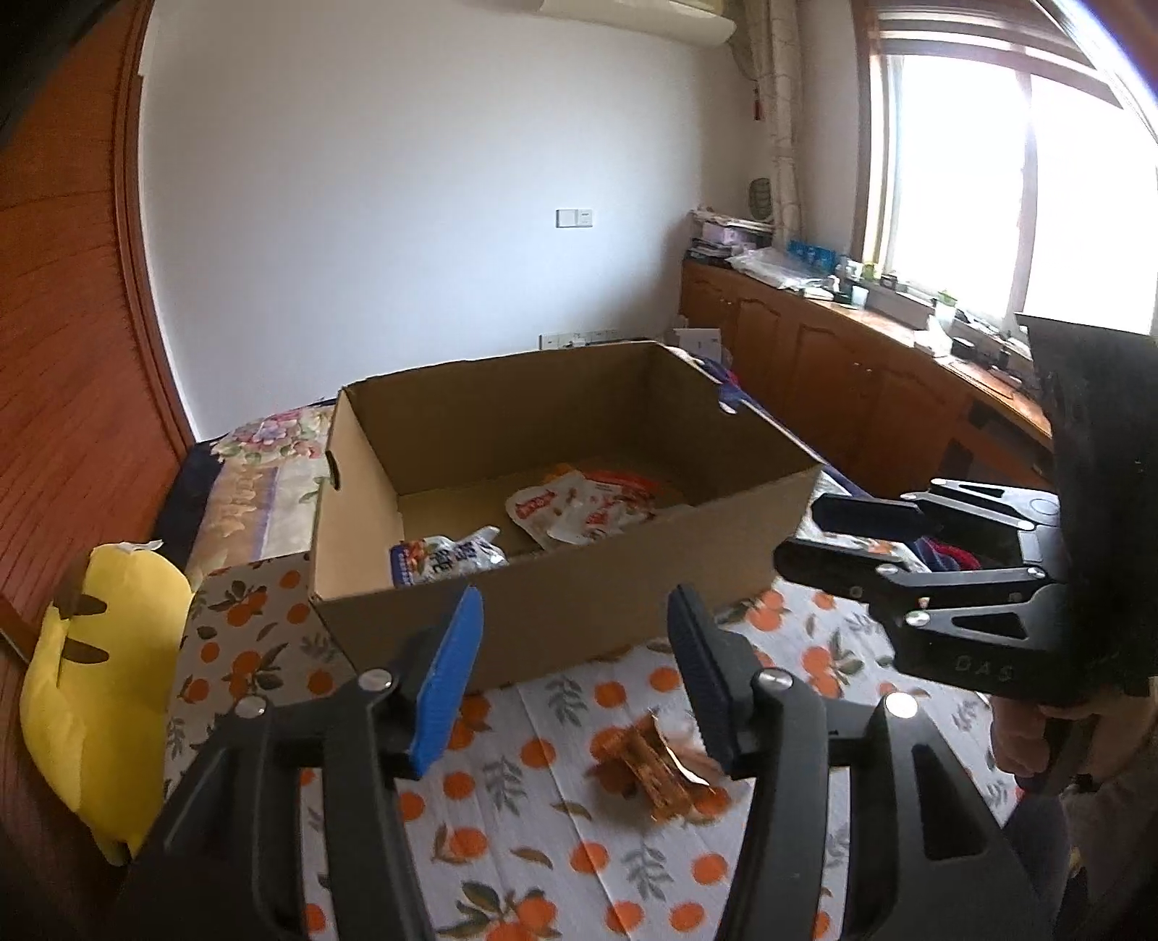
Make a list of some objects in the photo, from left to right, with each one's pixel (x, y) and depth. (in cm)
1. cardboard box: [441, 449]; 40.1 cm
2. white wall socket: [566, 339]; 207.9 cm
3. red and white plastic package: [573, 507]; 36.7 cm
4. brown snack wrapper: [677, 778]; 19.8 cm
5. clear plastic bag: [772, 266]; 159.1 cm
6. wooden cabinet: [889, 416]; 118.5 cm

